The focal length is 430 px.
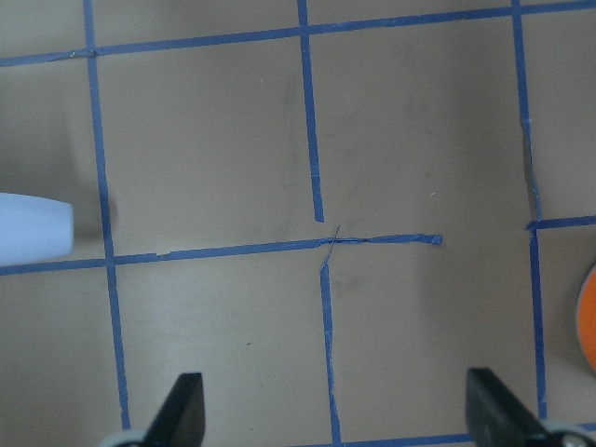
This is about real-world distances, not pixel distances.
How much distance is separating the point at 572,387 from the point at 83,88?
65.2cm

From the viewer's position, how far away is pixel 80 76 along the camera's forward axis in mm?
495

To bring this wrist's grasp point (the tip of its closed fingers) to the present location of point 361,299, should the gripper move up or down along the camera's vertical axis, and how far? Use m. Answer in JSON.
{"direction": "down", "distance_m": 0.026}

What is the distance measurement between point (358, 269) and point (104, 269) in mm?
291

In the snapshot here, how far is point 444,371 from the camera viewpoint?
0.489 metres

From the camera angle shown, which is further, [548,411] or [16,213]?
[548,411]

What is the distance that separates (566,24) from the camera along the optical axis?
48.0 cm

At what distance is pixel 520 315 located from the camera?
48.6 cm

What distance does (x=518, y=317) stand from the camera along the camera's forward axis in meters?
0.486

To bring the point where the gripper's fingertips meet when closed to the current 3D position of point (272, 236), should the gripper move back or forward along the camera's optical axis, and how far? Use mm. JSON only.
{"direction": "forward", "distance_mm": 332}

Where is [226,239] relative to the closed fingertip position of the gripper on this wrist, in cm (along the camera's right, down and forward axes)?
(-9.5, -4.1, 33.3)

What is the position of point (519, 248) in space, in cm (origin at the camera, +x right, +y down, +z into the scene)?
(24.7, 2.6, 48.5)

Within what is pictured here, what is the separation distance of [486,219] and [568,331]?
0.157 metres

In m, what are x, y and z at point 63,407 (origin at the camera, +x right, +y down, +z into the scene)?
(-0.274, 0.213, 0.502)

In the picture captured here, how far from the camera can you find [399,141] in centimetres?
48.7

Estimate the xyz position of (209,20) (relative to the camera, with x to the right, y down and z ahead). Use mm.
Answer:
(-101, -232, 490)

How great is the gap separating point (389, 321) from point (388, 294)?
0.031 meters

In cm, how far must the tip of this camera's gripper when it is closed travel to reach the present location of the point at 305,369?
34.9

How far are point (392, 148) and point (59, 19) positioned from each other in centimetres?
41.0

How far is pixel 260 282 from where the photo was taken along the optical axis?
19.42 inches

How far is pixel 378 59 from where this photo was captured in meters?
0.486

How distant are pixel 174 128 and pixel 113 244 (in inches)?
5.96

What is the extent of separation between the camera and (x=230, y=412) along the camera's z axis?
1.628 ft

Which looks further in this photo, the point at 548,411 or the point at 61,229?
the point at 548,411

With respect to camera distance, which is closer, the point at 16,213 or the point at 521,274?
the point at 16,213
